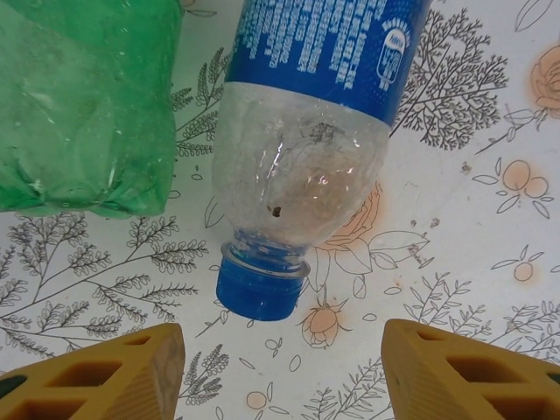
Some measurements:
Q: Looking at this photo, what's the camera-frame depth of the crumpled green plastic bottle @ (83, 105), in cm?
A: 8.4
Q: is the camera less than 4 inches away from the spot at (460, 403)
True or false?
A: True
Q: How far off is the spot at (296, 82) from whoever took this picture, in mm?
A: 89
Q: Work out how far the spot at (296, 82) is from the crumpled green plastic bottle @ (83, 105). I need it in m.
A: 0.054
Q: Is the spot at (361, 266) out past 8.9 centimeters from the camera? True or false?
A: True
